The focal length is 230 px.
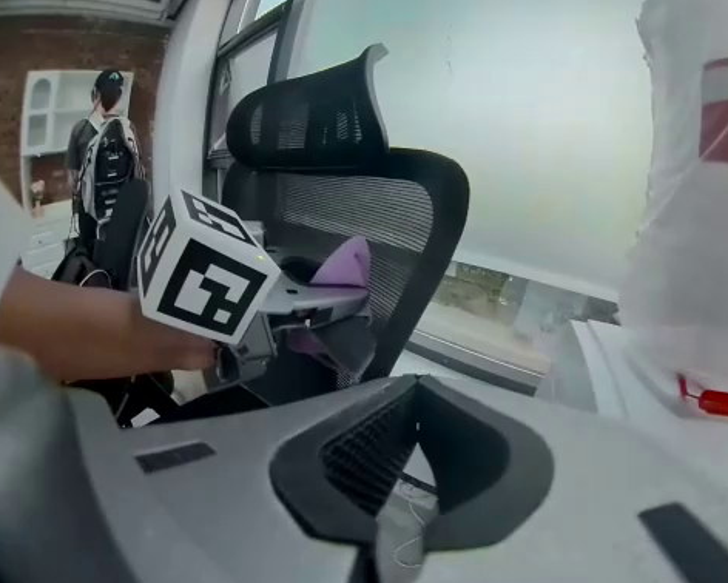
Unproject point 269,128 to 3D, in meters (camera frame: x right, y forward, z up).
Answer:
(-0.176, 0.345, 0.270)

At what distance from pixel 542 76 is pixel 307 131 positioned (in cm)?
67.8

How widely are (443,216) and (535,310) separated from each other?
0.76 m

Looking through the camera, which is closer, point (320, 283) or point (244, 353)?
point (244, 353)

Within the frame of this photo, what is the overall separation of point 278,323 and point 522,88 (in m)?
0.81

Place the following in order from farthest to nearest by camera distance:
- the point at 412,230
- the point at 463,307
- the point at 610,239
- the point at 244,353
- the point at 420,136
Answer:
the point at 463,307 > the point at 420,136 > the point at 610,239 > the point at 412,230 > the point at 244,353

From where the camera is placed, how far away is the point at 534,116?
429mm

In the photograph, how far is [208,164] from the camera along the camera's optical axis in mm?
1514

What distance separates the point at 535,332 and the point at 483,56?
3.295 ft

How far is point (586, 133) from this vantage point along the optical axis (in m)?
0.36

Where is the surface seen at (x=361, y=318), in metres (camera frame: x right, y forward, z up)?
(-0.003, 0.257, -0.029)

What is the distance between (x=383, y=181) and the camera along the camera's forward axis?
26.9 cm

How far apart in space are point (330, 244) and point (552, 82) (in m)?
0.75

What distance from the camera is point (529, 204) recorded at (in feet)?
1.75

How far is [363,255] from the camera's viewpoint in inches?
9.43

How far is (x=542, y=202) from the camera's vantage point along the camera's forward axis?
50.8 cm

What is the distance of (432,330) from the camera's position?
3.043 feet

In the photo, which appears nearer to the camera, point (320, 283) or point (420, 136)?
point (320, 283)

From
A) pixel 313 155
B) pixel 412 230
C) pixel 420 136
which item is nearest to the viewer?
pixel 412 230

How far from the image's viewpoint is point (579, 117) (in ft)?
1.16

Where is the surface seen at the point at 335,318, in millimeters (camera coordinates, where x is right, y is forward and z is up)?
(-28, 231, -26)

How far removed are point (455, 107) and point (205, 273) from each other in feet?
2.60
